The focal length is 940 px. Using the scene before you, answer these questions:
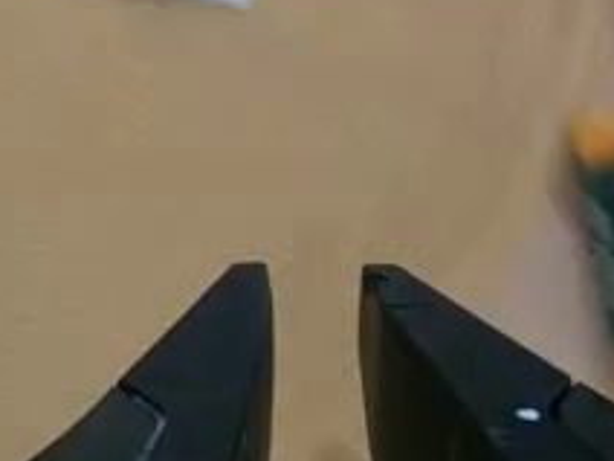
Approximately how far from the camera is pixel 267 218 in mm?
232

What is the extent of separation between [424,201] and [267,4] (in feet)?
0.205

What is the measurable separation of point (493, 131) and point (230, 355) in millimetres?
153

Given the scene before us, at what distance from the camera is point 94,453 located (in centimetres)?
6.5

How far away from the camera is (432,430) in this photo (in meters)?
0.084

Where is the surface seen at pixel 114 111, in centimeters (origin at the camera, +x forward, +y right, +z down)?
(24.1, -5.0, -3.1)

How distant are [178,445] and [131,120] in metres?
0.182

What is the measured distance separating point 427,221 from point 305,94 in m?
0.043

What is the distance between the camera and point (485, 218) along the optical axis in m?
0.222

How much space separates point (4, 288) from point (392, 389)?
0.174 m

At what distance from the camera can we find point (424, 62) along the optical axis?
22.6 cm

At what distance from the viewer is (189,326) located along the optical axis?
0.088m

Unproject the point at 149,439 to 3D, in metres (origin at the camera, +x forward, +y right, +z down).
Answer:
(0.067, -0.011, 0.015)

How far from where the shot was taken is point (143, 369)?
0.079 metres

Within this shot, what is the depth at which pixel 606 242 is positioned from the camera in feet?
0.705

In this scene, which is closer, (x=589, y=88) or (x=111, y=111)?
(x=589, y=88)

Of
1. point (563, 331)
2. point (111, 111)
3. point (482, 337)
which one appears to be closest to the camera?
point (482, 337)

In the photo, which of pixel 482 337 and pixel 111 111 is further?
pixel 111 111

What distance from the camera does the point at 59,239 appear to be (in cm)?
24.2

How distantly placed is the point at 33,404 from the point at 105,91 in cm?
8.3

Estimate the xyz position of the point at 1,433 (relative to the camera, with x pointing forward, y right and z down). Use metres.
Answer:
(0.243, -0.079, 0.052)

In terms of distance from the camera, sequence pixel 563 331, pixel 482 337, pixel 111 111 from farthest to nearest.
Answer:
pixel 111 111 → pixel 563 331 → pixel 482 337

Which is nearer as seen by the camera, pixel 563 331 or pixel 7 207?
pixel 563 331
